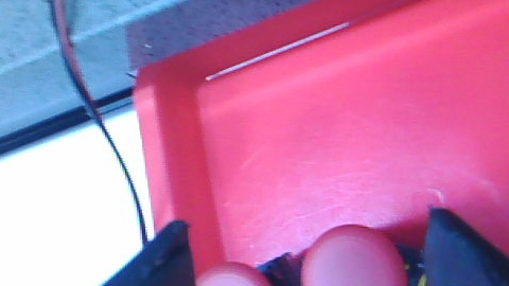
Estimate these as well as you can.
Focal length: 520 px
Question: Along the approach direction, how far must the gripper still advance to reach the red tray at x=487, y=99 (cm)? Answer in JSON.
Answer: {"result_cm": 14.5}

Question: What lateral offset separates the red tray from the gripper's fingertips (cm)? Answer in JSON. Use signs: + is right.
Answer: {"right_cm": 8.6}

